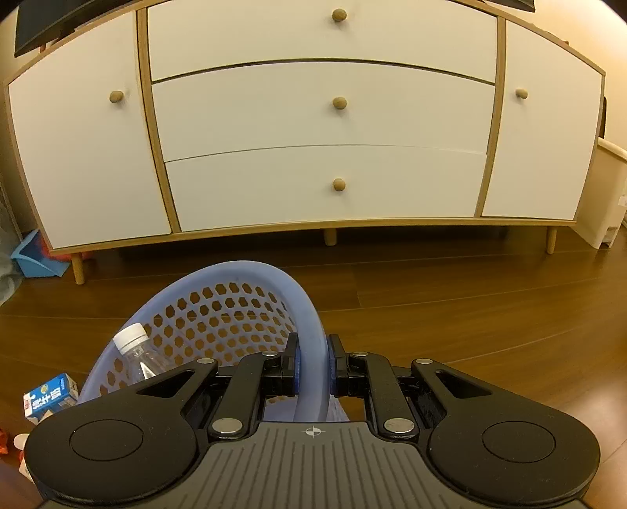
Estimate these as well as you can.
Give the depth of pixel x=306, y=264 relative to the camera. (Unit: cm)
Roughly 62.8 centimeters.
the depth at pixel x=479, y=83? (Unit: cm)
Roughly 35.1 centimeters.
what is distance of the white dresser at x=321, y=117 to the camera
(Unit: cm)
Roughly 39.9 centimeters.
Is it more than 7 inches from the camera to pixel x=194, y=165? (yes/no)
Yes.
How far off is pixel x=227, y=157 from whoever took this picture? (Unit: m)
Roughly 0.432 meters.
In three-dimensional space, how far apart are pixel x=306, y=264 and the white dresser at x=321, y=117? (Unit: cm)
Roughly 31.9 centimeters.
